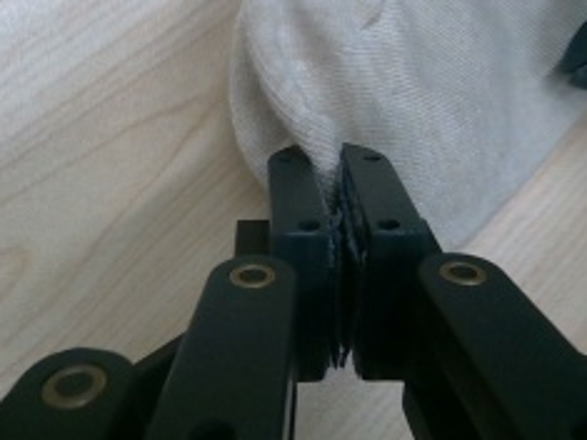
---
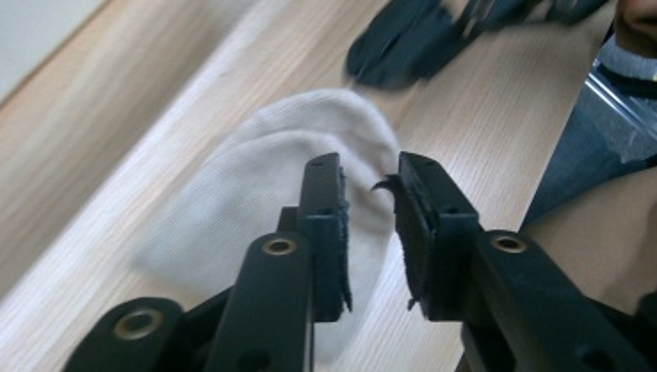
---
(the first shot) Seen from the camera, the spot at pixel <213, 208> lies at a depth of 11 centimeters.
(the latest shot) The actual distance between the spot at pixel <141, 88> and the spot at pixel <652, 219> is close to 28 centimeters.
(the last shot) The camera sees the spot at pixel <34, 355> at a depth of 13 centimeters.
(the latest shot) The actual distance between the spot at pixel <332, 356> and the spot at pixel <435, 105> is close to 13 centimeters.
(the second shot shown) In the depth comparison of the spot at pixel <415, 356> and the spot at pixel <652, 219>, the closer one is the spot at pixel <415, 356>.
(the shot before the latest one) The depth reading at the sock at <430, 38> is 11 centimeters.
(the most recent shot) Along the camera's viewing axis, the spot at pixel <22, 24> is 14 centimeters out.
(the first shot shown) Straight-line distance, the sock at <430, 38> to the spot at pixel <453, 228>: 4 centimeters.
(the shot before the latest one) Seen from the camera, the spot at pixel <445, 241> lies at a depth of 12 centimeters.
